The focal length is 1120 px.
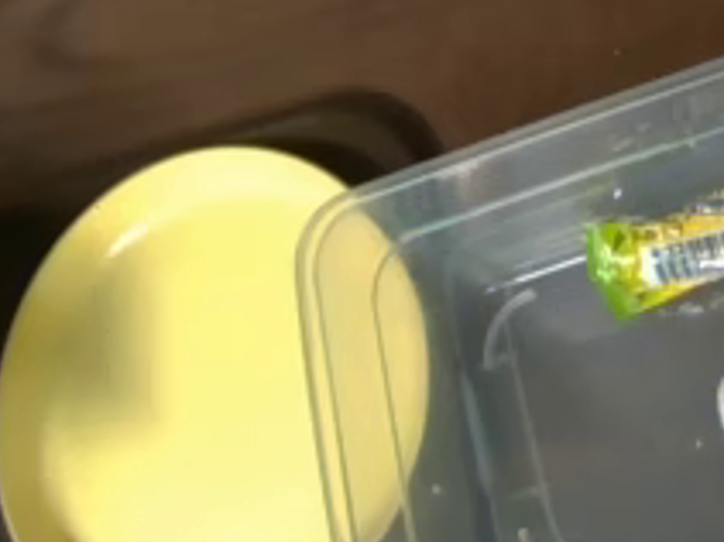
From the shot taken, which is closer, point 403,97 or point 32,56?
point 403,97

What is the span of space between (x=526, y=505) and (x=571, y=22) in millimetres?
177

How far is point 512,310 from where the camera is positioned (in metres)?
0.40

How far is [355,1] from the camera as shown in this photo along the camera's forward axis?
0.46 metres

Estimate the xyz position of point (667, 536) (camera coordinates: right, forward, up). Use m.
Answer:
(0.099, 0.357, -0.085)

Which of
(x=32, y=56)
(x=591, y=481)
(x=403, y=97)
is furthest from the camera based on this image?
(x=32, y=56)

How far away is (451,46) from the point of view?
0.43 meters

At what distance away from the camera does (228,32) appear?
0.48 metres

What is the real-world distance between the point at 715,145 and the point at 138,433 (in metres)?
0.26

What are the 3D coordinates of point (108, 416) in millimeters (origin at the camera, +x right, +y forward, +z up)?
(-98, 471, -57)

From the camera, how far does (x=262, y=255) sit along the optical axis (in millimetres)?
452

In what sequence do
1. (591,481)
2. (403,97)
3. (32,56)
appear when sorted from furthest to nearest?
(32,56), (403,97), (591,481)

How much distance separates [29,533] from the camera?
0.46 metres

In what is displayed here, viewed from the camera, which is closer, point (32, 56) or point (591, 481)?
point (591, 481)

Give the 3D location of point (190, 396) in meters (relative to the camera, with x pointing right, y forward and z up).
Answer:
(-0.064, 0.455, -0.048)

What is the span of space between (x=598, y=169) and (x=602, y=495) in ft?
0.37

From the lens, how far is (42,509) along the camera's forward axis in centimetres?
46.6

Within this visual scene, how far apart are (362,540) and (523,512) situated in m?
0.10

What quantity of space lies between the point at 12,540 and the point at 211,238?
14.3 cm

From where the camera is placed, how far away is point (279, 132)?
46.0cm

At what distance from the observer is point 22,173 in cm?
52.0

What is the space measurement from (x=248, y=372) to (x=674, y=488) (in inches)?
6.69
